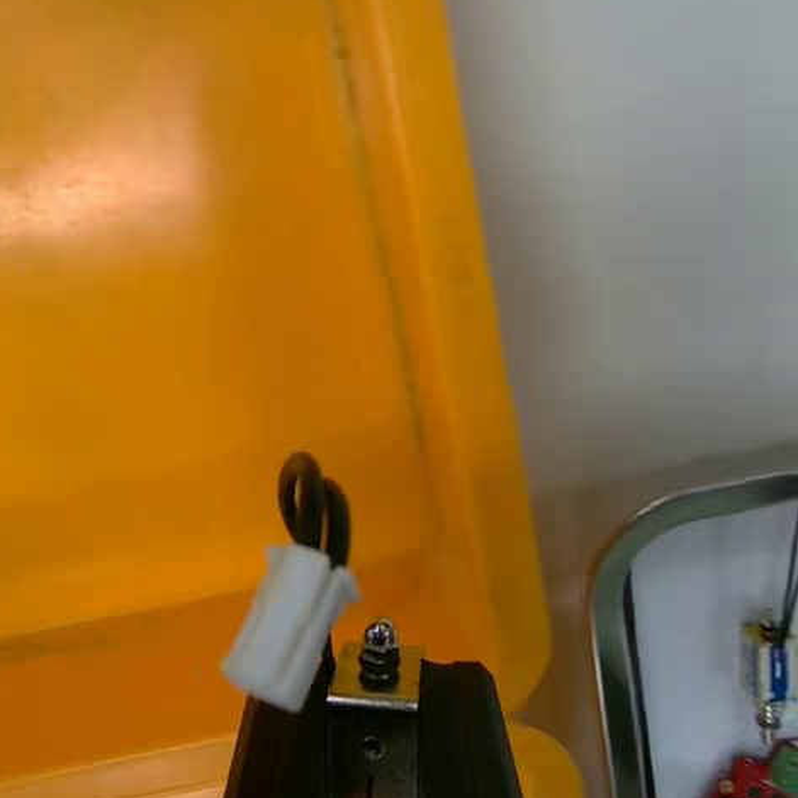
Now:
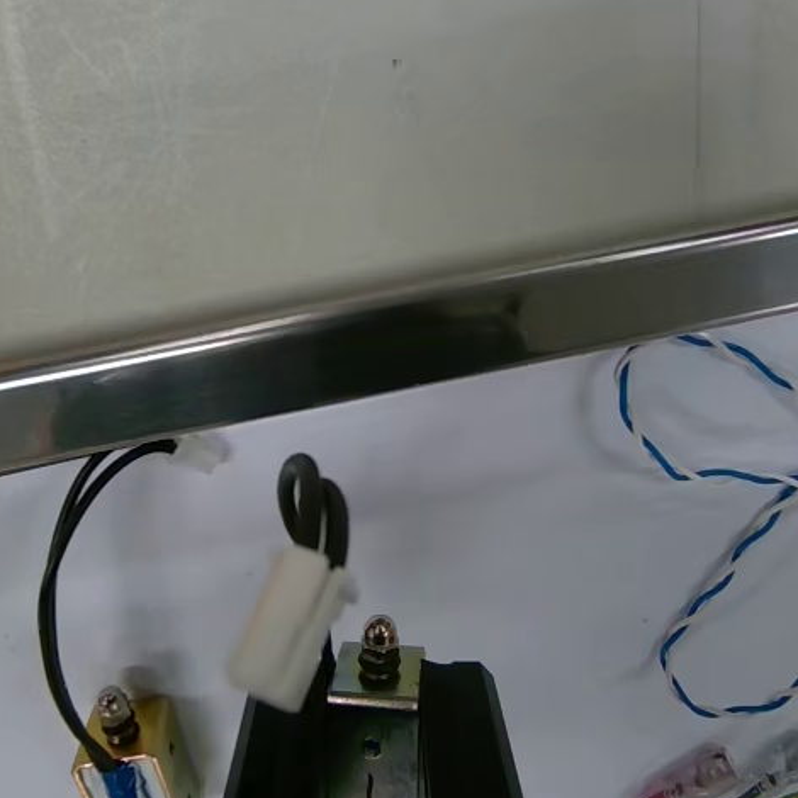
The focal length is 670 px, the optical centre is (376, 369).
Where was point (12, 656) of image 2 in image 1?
[715, 595]
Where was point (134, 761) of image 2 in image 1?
[786, 645]
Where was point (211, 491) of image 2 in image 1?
out of view
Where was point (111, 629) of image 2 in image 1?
[763, 581]
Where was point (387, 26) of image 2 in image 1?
out of view
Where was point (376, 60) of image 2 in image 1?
out of view
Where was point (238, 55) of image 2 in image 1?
out of view
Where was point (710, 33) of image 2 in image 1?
out of view
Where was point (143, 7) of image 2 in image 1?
out of view
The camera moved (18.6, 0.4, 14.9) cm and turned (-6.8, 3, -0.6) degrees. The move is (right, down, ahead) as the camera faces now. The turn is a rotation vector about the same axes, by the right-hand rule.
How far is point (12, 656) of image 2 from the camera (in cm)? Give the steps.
Same point in image 1: (715, 595)
Lens distortion: small
Corrected for the turn = (715, 595) rotated by (6.8, -3, 0.6) degrees = (660, 508)
Parallax in x = 660 - 12 = 648 px
Pixels from centre = 660 - 376 = 284 px
Depth = (focal length × move right - pixels from centre × move ahead) / parallax = (670 × 18.6 - 284 × 14.9) / 648 = (12462 - 4231.6) / 648 = 8230.4 / 648 = 12.7 cm
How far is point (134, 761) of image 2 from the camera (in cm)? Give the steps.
Same point in image 1: (786, 645)
Lens distortion: small
Corrected for the turn = (786, 645) rotated by (6.8, -3, 0.6) degrees = (722, 553)
Parallax in x = 722 - 134 = 588 px
Pixels from centre = 722 - 376 = 346 px
Depth = (focal length × move right - pixels from centre × move ahead) / parallax = (670 × 18.6 - 346 × 14.9) / 588 = (12462 - 5155.4) / 588 = 7306.6 / 588 = 12.4 cm
